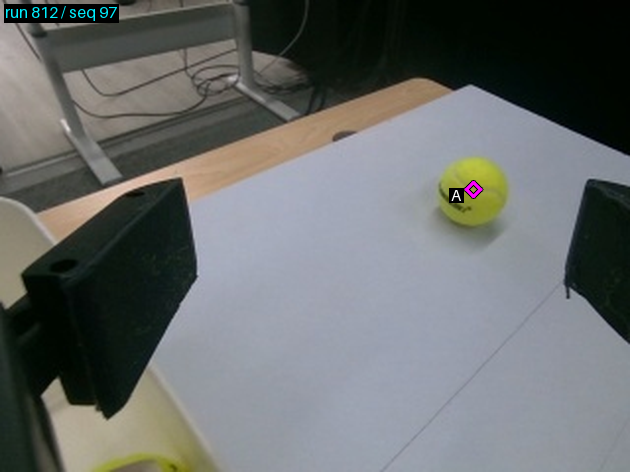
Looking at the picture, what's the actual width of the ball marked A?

0.061 m.

